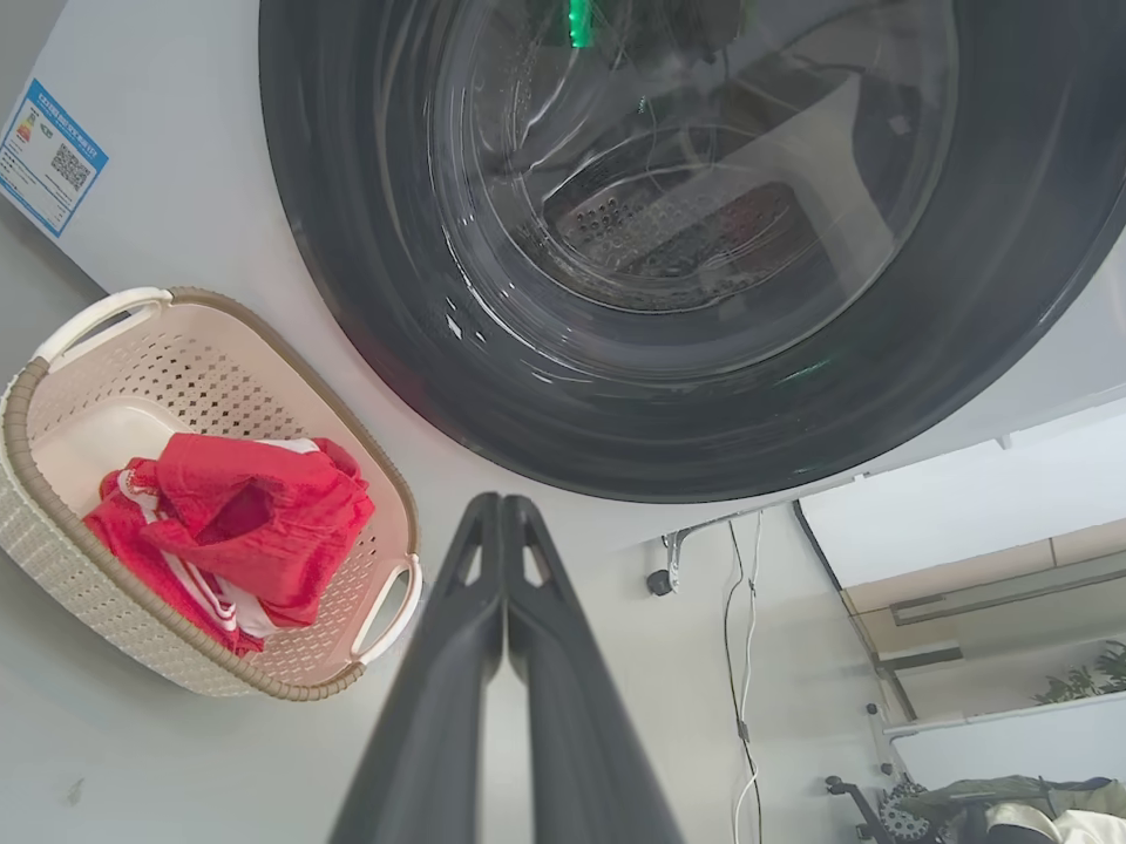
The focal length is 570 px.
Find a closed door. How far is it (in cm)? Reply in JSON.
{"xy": [354, 292], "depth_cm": 41.3}
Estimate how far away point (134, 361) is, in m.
0.441
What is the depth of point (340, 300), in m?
0.425
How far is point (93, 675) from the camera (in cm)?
40.2
